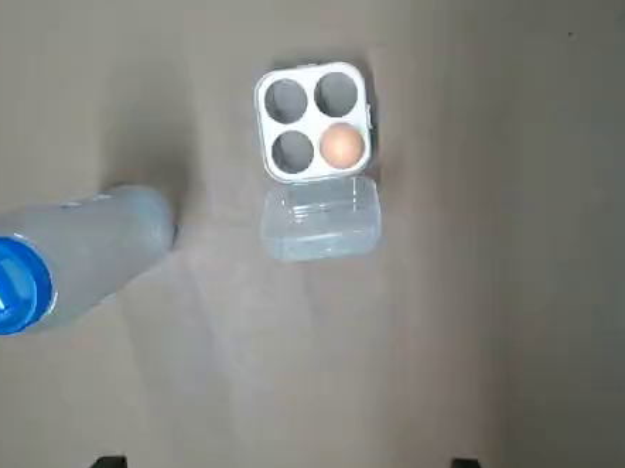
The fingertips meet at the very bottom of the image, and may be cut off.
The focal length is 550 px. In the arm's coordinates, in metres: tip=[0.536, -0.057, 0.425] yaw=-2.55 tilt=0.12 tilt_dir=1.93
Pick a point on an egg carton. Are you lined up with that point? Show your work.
Egg carton: pixel (301, 101)
Going straight down, the gripper lands at: (331, 240)
Gap right in the image ≈ -0.026 m
Gap up in the image ≈ 0.137 m
Image right, in the arm's axes = (cos(yaw), sin(yaw)) = (cos(-2.55), sin(-2.55)) = (-0.830, -0.558)
Image up, in the arm's axes = (-sin(yaw), cos(yaw)) = (0.558, -0.830)
Move = gap right * image right + gap up * image up = -0.026 * (-0.830, -0.558) + 0.137 * (0.558, -0.830) = (0.098, -0.099) m
Target = tip + move = (0.536, -0.057) + (0.098, -0.099) = (0.634, -0.156) m
Distance to move = sqrt(0.098^2 + (-0.099)^2) = 0.139 m
Lined up (within 0.02 m)? 0.139 >= 0.02, so no
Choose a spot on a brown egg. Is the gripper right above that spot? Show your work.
Brown egg: pixel (342, 143)
Going straight down, the gripper lands at: (331, 240)
Gap right in the image ≈ 0.012 m
Gap up in the image ≈ 0.097 m
Image right, in the arm's axes = (cos(yaw), sin(yaw)) = (cos(-2.55), sin(-2.55)) = (-0.830, -0.558)
Image up, in the arm's axes = (-sin(yaw), cos(yaw)) = (0.558, -0.830)
Move = gap right * image right + gap up * image up = 0.012 * (-0.830, -0.558) + 0.097 * (0.558, -0.830) = (0.044, -0.087) m
Target = tip + move = (0.536, -0.057) + (0.044, -0.087) = (0.580, -0.144) m
Distance to move = sqrt(0.044^2 + (-0.087)^2) = 0.097 m
Lined up (within 0.02 m)? 0.097 >= 0.02, so no
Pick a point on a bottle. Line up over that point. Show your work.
Bottle: pixel (41, 263)
Going straight down, the gripper lands at: (331, 240)
Gap right in the image ≈ -0.176 m
Gap up in the image ≈ 0.023 m, ignoring height (the point only appears below the landing spot because of the viewpoint)
Image right, in the arm's axes = (cos(yaw), sin(yaw)) = (cos(-2.55), sin(-2.55)) = (-0.830, -0.558)
Image up, in the arm's axes = (-sin(yaw), cos(yaw)) = (0.558, -0.830)
Move = gap right * image right + gap up * image up = -0.176 * (-0.830, -0.558) + 0.023 * (0.558, -0.830) = (0.159, 0.079) m
Target = tip + move = (0.536, -0.057) + (0.159, 0.079) = (0.695, 0.022) m
Distance to move = sqrt(0.159^2 + 0.079^2) = 0.178 m
Lined up before the move (within 0.02 m)? 0.178 >= 0.02, so no
